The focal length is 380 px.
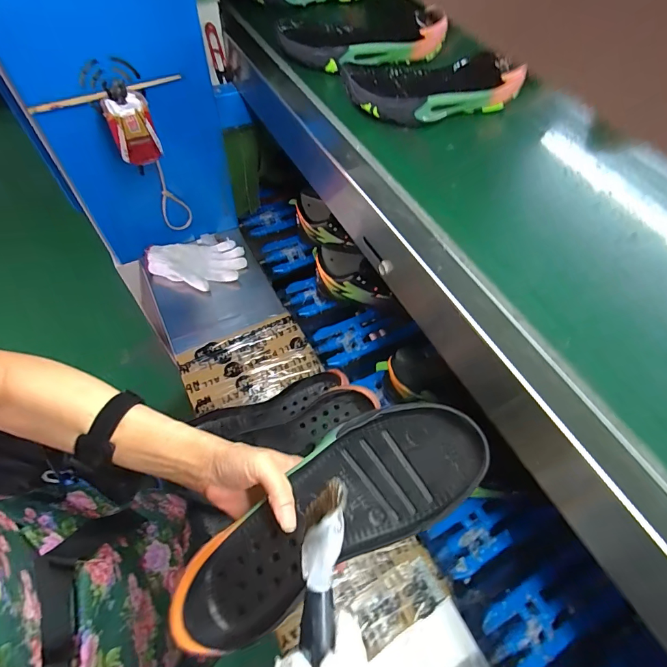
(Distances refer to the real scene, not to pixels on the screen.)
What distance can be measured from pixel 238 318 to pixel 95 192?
0.357 m

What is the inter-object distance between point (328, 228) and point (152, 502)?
2.073ft

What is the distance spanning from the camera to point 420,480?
32.6 cm

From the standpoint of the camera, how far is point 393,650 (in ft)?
1.790

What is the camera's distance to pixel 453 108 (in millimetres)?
536

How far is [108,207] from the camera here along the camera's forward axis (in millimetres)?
754

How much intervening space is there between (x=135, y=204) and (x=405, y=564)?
81.1 centimetres

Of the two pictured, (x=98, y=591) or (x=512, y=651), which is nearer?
(x=98, y=591)

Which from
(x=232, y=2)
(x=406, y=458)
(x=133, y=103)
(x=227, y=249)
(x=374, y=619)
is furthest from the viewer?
(x=227, y=249)

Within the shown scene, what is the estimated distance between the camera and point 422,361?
2.112 feet

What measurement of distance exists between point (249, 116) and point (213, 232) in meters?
0.283

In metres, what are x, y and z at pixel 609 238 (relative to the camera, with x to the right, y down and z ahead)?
(0.317, -0.109, 0.439)

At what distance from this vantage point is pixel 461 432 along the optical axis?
1.039ft

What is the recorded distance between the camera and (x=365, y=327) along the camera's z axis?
2.699 ft

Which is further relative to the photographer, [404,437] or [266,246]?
[266,246]

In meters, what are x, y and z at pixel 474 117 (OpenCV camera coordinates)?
(0.206, -0.315, 0.559)

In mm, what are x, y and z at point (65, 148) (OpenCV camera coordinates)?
(-451, -311, 645)

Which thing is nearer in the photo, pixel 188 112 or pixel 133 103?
pixel 133 103

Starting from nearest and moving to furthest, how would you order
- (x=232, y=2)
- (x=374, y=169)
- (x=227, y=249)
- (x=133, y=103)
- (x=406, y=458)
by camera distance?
(x=406, y=458), (x=374, y=169), (x=133, y=103), (x=232, y=2), (x=227, y=249)

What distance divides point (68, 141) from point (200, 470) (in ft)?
2.013

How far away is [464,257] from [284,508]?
30.0 centimetres

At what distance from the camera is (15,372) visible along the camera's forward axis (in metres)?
0.347

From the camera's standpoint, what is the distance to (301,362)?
742 mm
